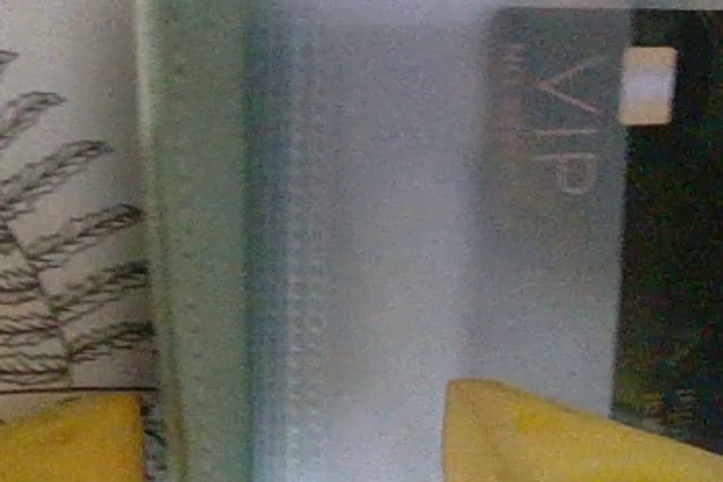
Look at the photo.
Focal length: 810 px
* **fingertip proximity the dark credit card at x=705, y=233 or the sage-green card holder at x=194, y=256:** the sage-green card holder
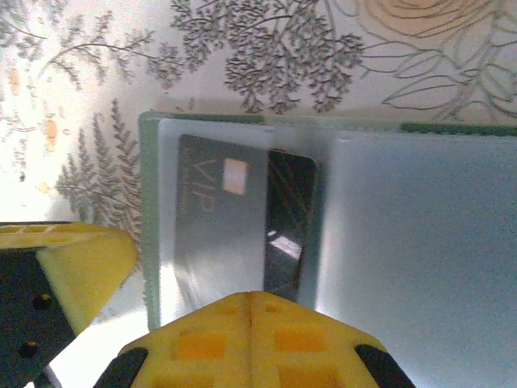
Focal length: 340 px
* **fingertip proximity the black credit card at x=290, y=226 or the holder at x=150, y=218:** the black credit card
